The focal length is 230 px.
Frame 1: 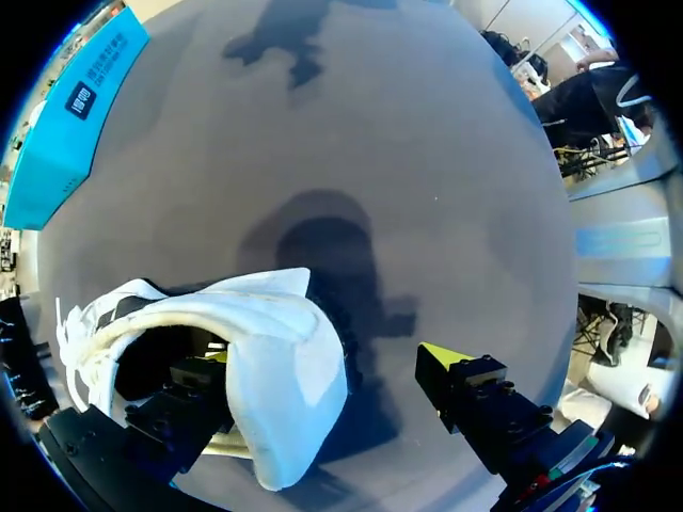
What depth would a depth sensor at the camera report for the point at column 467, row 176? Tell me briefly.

16.8cm or so.

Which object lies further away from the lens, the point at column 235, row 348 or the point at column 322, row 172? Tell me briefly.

The point at column 322, row 172, by depth.

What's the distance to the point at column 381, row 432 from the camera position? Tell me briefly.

15.9cm or so.

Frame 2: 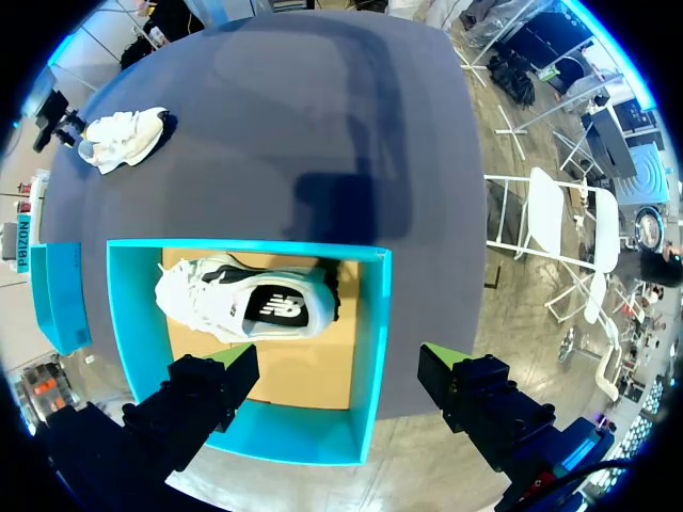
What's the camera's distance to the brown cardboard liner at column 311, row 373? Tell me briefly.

Its depth is about 34.5cm.

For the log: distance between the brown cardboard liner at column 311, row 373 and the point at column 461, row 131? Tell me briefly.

Best guess: 52.9cm.

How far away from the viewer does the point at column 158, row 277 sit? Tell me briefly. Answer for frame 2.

Its depth is about 31.2cm.

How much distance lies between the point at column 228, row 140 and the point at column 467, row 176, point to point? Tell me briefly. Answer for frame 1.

21.0cm or so.

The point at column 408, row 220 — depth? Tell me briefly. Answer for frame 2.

34.5cm or so.

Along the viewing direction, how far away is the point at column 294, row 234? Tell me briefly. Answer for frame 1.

About 15.7cm from the camera.

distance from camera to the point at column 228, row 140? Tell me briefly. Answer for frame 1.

I'd estimate 15.4cm.

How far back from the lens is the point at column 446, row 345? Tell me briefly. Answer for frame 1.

Maybe 16.4cm.

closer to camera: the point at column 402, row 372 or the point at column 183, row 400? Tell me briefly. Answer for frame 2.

The point at column 183, row 400 is the nearer one.

